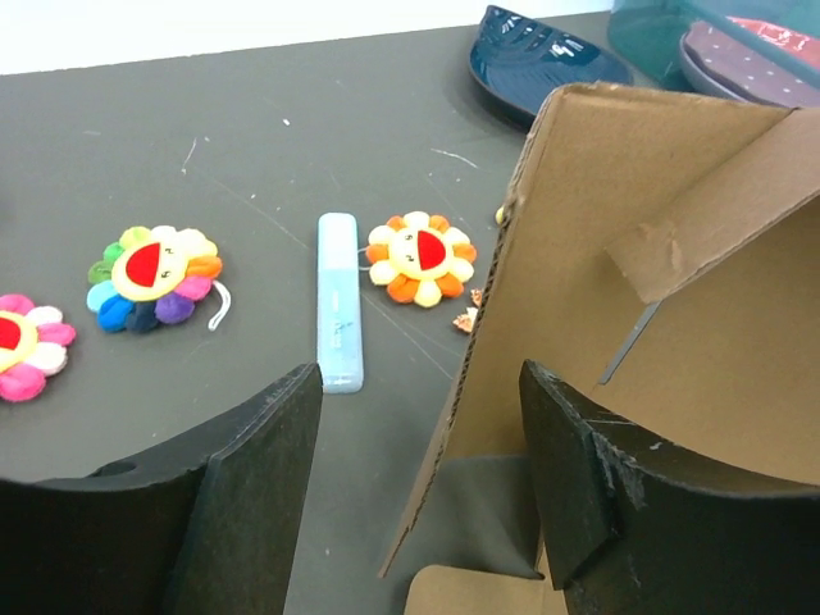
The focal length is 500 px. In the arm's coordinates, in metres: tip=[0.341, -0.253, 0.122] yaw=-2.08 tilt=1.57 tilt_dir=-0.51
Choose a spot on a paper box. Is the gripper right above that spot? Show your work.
Paper box: pixel (661, 221)
Where the gripper would land: (389, 497)
Gap right in the image: about 0.063 m
Gap up in the image: about 0.027 m
Image right, in the arm's axes = (cos(yaw), sin(yaw)) = (cos(-2.08), sin(-2.08)) = (-0.487, -0.873)
Image up, in the arm's axes = (-sin(yaw), cos(yaw)) = (0.873, -0.487)
Move = gap right * image right + gap up * image up = 0.063 * (-0.487, -0.873) + 0.027 * (0.873, -0.487) = (-0.007, -0.068) m
Target = tip + move = (0.341, -0.253) + (-0.007, -0.068) = (0.334, -0.321) m
Length of the move = sqrt((-0.007)^2 + (-0.068)^2) = 0.068 m
Lined up (within 0.02 m)? 0.068 >= 0.02, so no
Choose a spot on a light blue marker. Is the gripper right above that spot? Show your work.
Light blue marker: pixel (340, 358)
Where the gripper would land: (389, 497)
Gap right in the image: about -0.029 m
Gap up in the image: about 0.064 m
Image right, in the arm's axes = (cos(yaw), sin(yaw)) = (cos(-2.08), sin(-2.08)) = (-0.487, -0.873)
Image up, in the arm's axes = (-sin(yaw), cos(yaw)) = (0.873, -0.487)
Move = gap right * image right + gap up * image up = -0.029 * (-0.487, -0.873) + 0.064 * (0.873, -0.487) = (0.070, -0.006) m
Target = tip + move = (0.341, -0.253) + (0.070, -0.006) = (0.411, -0.259) m
Length of the move = sqrt(0.070^2 + (-0.006)^2) = 0.070 m
Lined up (within 0.02 m)? 0.070 >= 0.02, so no
